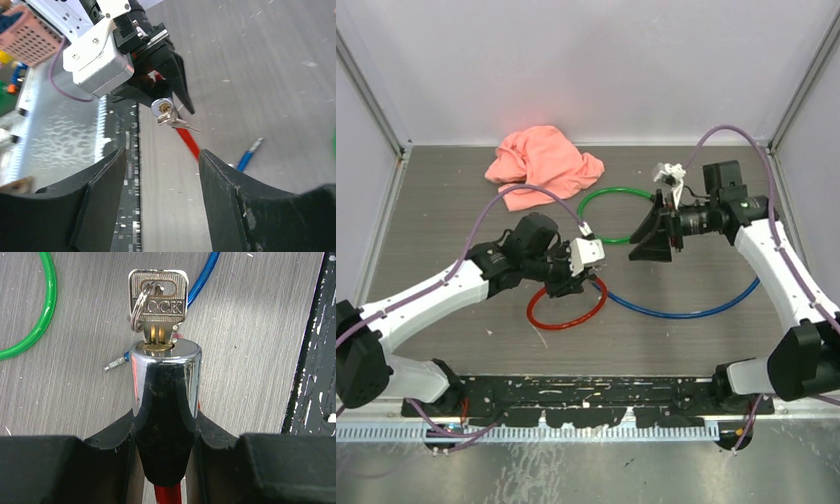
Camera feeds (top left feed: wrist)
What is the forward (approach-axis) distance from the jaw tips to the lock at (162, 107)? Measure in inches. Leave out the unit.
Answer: 2.9
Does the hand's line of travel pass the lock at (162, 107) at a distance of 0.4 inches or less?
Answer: no
